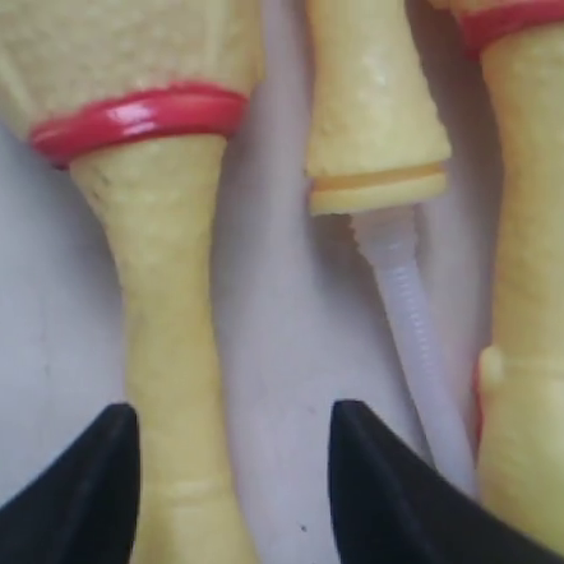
Q1. Along the approach axis only, how far from the fingertips to the large yellow rubber chicken near (130, 89)?
A: 7 centimeters
B: 26 centimeters
C: 4 centimeters
D: 14 centimeters
A1. C

Q2. What vertical jog, in the gripper's own frame, puts the fingertips in line with the large yellow rubber chicken near (130, 89)?
A: down by 6 centimeters
B: up by 6 centimeters
A2. B

Q3. gripper to the large yellow rubber chicken near (130, 89): go left or go right?
A: left
B: right
A3. A

